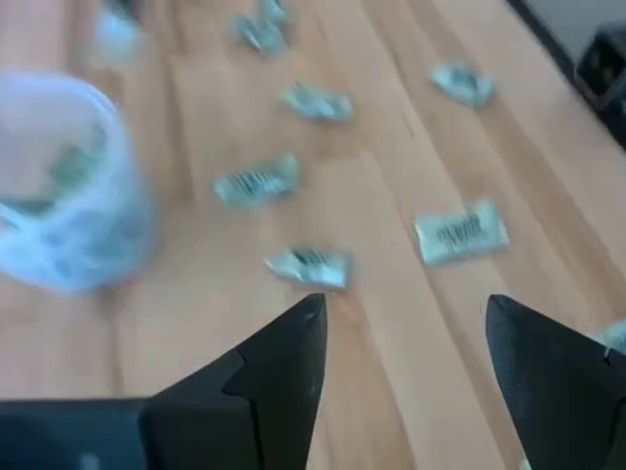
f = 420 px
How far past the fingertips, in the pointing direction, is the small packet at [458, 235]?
To be level with the small packet at [458, 235], the gripper must still advance 16.6 centimeters.
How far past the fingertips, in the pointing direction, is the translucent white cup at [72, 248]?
To be level with the translucent white cup at [72, 248], the gripper must still advance 9.4 centimeters.
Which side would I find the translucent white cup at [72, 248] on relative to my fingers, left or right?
To grasp the translucent white cup at [72, 248], the jaws have to slide left.
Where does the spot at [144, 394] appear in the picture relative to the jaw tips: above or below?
In the picture, the spot at [144, 394] is below the jaw tips.
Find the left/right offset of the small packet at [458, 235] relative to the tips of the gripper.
The arm's lateral step to align the jaws with the small packet at [458, 235] is 4.7 centimeters right.
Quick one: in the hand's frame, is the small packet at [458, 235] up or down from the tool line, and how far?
The TCP, moving up or down in the tool frame to center on the small packet at [458, 235], needs to go 3.7 centimeters down.
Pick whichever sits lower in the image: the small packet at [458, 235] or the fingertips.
The fingertips are lower in the image.
